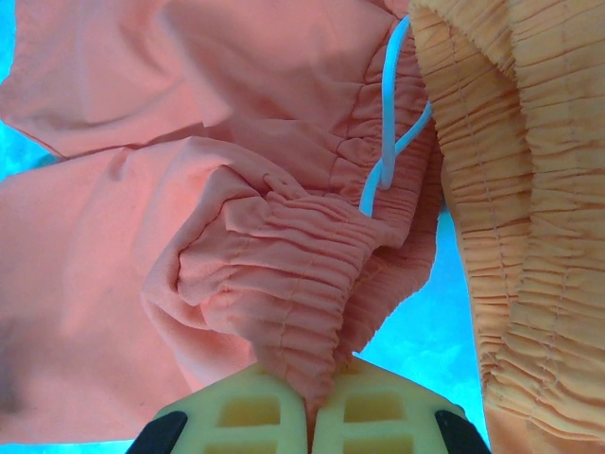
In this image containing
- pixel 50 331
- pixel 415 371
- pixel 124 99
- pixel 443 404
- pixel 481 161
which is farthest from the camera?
pixel 50 331

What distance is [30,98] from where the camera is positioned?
0.40 metres

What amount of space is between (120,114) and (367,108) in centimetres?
22.6

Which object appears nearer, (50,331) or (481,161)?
(481,161)

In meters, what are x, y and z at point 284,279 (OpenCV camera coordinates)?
(-0.005, 0.012, 0.090)

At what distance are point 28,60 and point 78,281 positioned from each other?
0.875ft

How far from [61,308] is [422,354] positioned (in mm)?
335

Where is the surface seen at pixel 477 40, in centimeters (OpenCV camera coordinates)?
(5.8, -6.3, 12.1)

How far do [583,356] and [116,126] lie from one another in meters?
0.34

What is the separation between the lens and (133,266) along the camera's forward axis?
1.003ft

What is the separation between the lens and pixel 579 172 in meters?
0.10

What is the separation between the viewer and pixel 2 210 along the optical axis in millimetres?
376

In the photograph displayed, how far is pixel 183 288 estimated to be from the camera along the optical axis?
0.12 m

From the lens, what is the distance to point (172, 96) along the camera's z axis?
28.5cm

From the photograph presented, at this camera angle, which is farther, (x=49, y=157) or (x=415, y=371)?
(x=49, y=157)

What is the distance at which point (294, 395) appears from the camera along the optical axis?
69 millimetres

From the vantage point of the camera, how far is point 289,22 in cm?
23.8

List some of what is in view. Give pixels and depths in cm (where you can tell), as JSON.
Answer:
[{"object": "white drawstring", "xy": [389, 124]}, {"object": "gathered waistband", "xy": [302, 274], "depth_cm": 9.0}]
